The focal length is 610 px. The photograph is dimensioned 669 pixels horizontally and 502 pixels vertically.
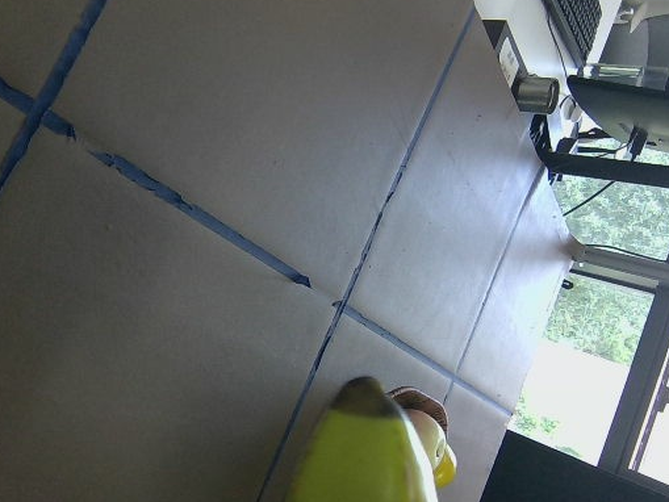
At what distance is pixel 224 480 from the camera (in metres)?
0.577

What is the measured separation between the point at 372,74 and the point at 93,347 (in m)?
0.372

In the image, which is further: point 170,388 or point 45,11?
point 170,388

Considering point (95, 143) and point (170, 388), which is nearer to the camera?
point (95, 143)

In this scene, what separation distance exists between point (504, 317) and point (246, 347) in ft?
2.242

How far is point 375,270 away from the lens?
70.9cm

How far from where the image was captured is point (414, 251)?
77.7cm

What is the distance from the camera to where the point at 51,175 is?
1.205 feet

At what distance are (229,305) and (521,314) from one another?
0.809 meters

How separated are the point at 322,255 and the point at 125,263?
23.5cm

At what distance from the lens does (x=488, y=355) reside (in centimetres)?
110.2

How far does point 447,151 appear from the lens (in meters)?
0.784

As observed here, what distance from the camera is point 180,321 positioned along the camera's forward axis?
19.02 inches

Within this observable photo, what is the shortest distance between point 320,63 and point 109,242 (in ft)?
0.822

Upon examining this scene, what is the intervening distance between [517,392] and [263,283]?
915 mm

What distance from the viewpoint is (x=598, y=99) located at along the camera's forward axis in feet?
3.345

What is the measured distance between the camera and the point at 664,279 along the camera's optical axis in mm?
1285

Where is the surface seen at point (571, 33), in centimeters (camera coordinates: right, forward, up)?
(48.4, 127.8, 44.6)

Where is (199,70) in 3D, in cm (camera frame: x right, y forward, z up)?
(-9.8, 43.9, 13.1)

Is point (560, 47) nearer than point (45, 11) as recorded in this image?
No

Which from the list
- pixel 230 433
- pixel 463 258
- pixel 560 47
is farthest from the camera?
pixel 560 47

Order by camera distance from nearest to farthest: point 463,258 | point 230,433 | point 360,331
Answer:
point 230,433
point 360,331
point 463,258

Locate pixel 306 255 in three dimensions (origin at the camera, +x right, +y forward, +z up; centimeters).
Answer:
(-2.7, 59.6, -0.5)
